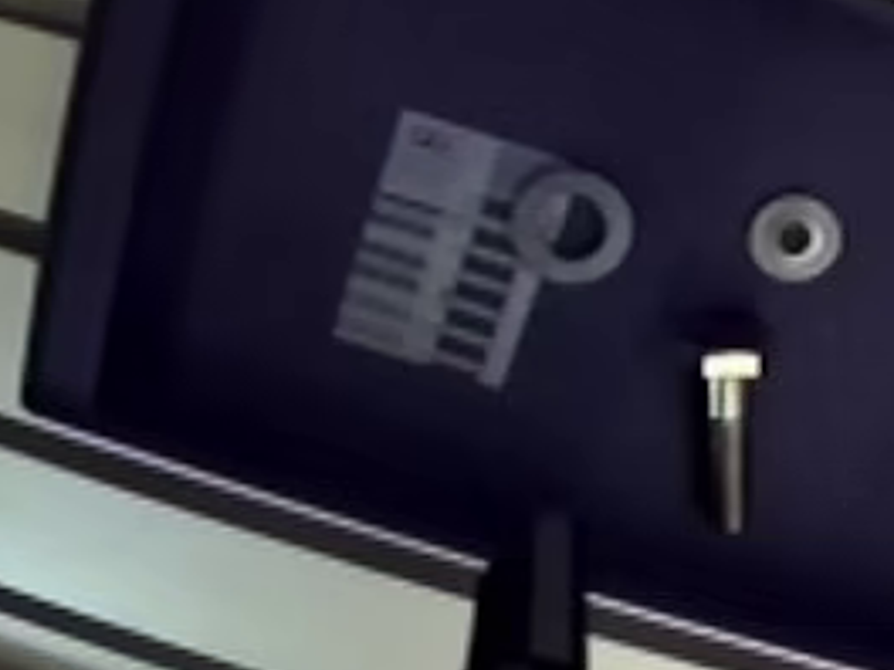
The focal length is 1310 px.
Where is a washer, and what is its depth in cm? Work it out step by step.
Location: (797, 225)
Opposite edges: (750, 238), (841, 238)
Size in pixels = 841 - 750 = 91 px
Real size ≈ 1.8 cm
Distance = focal length * real size / size in pixels = 1310 * 1.8 / 91 = 25.9 cm
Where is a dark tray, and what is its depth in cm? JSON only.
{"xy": [387, 5], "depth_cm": 23.0}
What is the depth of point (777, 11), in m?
0.229
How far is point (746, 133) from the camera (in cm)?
23.9
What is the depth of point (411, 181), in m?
0.246
